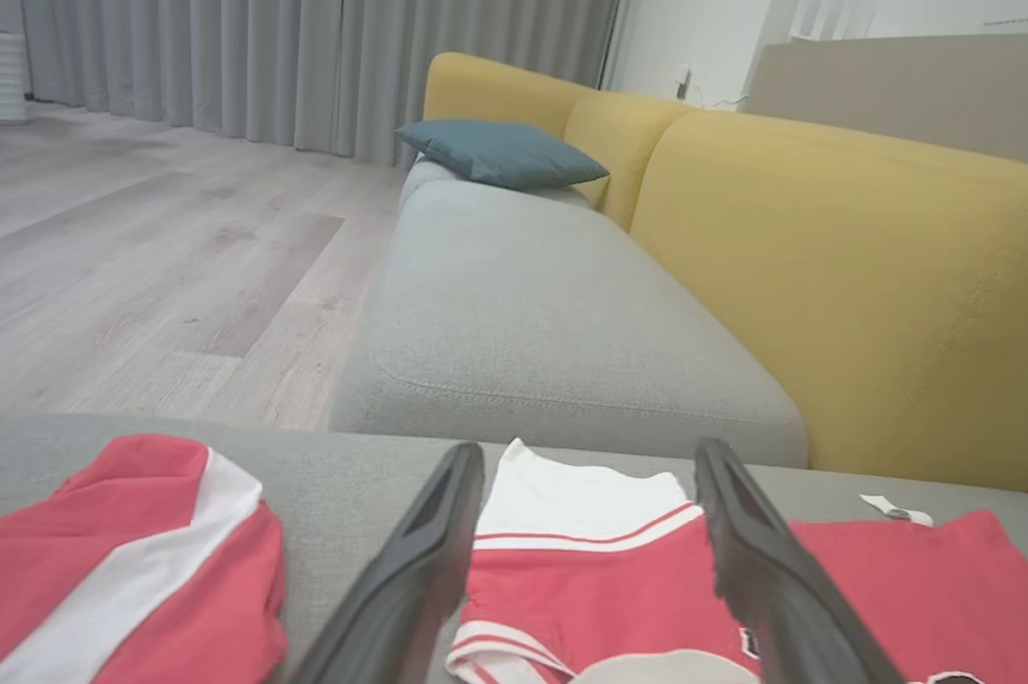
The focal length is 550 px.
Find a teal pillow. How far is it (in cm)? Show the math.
Pixel: (503, 154)
Edge pixels: (401, 137), (607, 171)
Apparent size = √((607 − 401)² + (171 − 137)²) = 209 px
Physical size ≈ 62.6 cm
Depth = focal length × physical size / apparent size = 550 × 62.6 / 209 = 164.7 cm
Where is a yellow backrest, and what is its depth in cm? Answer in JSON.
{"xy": [927, 277], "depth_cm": 60.4}
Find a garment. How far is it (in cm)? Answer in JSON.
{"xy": [79, 641], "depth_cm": 19.1}
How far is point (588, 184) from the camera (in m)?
1.815
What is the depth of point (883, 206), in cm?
68.5
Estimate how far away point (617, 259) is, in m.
1.052
